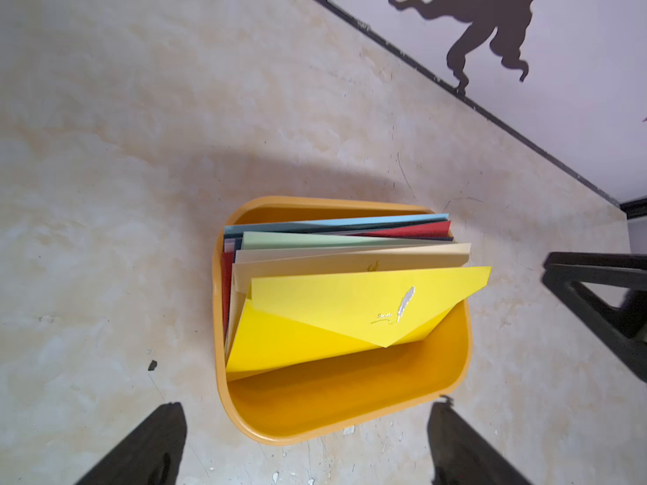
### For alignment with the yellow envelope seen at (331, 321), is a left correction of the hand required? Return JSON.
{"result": false}

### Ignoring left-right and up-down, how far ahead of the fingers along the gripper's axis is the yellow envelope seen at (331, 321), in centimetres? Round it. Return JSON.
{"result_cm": 10}

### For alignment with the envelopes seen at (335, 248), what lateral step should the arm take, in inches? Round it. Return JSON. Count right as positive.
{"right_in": 1}

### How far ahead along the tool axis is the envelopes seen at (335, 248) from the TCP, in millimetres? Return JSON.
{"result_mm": 131}

